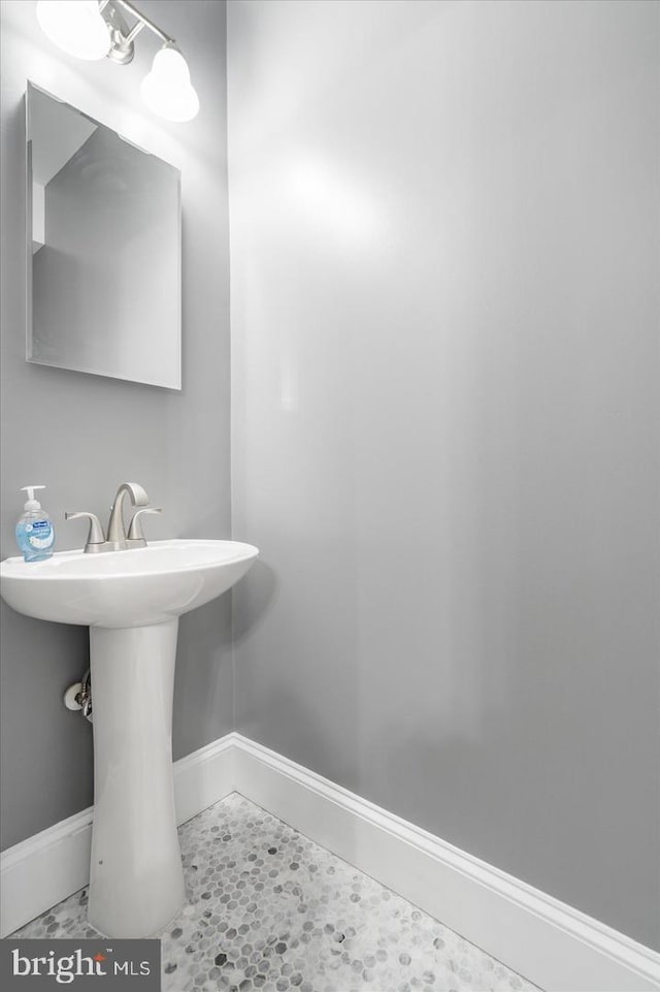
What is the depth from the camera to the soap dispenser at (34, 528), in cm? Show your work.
Edges: (27, 485), (39, 561)
Physical span across the line of sight ~ 16.0 cm
Span in the image = sqrt((39 - 27)**2 + (561 - 485)**2) = 77 px
Focal length ~ 490 px
Distance from the camera = focal length * physical span / span in the image = 490 * 16.0 / 77 = 101.8 cm
